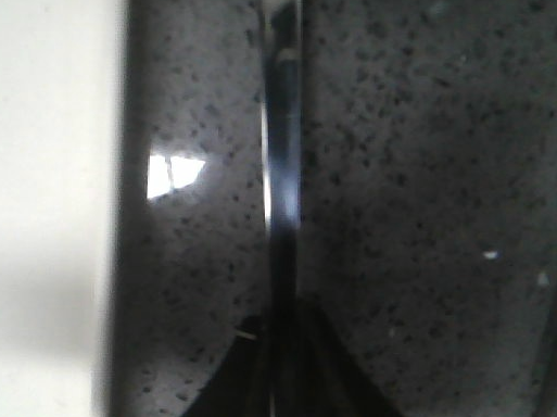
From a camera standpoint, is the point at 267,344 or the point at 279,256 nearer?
the point at 267,344

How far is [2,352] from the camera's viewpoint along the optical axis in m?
0.12

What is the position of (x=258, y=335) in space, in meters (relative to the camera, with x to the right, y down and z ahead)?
(-0.004, 0.024, 0.102)

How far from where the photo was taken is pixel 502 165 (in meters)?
0.12

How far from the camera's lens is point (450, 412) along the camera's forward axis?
0.440 feet

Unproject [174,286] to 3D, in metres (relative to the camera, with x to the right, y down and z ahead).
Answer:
(-0.024, 0.018, 0.122)

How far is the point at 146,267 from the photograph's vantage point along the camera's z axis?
0.12m

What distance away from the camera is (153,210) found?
11.6 centimetres

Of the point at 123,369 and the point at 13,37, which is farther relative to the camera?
the point at 123,369

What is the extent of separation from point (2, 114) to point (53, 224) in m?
0.02

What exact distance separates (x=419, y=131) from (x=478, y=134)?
0.01m

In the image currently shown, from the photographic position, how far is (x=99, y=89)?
0.10m

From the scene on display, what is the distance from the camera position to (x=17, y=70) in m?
0.11

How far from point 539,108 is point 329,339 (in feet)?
0.21

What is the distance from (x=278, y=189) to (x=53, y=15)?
0.06 metres

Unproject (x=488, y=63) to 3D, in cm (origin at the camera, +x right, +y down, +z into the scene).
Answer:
(4.3, -3.0, 11.0)

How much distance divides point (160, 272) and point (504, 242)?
78 mm

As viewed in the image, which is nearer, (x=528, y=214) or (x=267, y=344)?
(x=267, y=344)

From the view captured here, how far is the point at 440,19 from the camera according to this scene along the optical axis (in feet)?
0.35

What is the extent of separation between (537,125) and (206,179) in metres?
0.07

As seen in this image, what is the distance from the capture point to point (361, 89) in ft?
0.36
